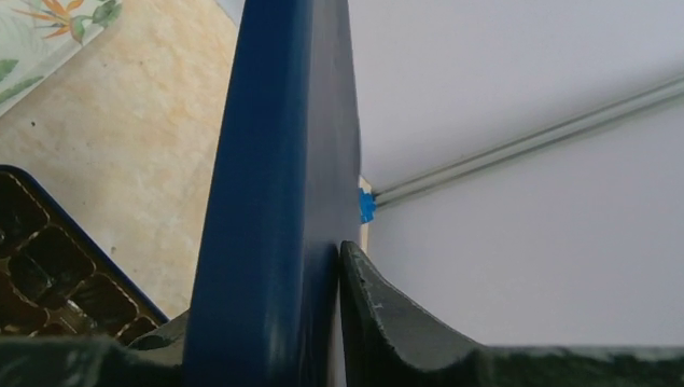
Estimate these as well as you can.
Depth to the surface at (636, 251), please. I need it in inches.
22.7 in
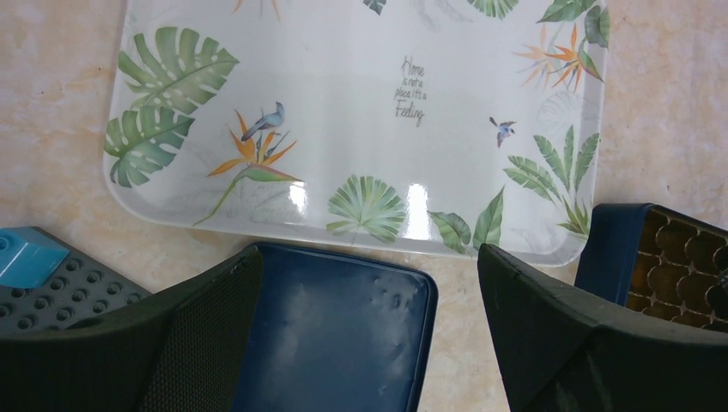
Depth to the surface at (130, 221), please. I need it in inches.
11.4 in
